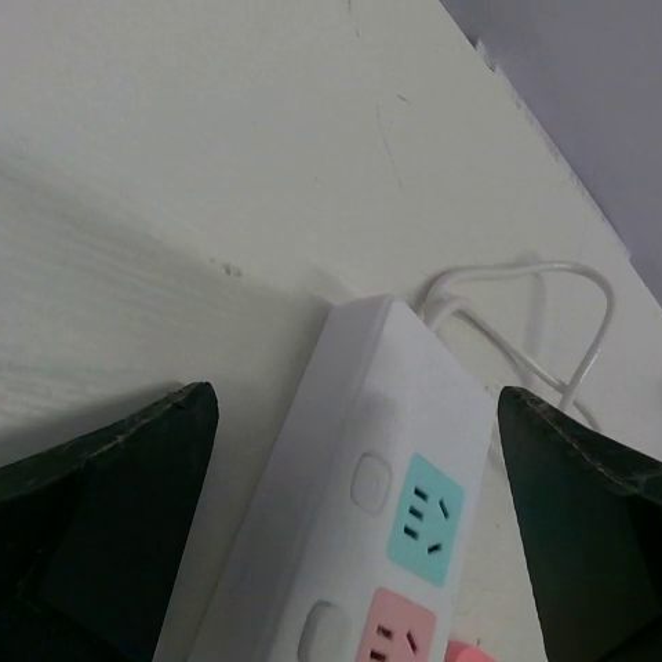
The strip seen at (384,495), left or right of the fingertips, and how much? Tell me briefly.
0.9 centimetres right, approximately.
What's the range from the camera to the strip seen at (384,495)? Tell me briefly.
Somewhere near 16.1 centimetres.
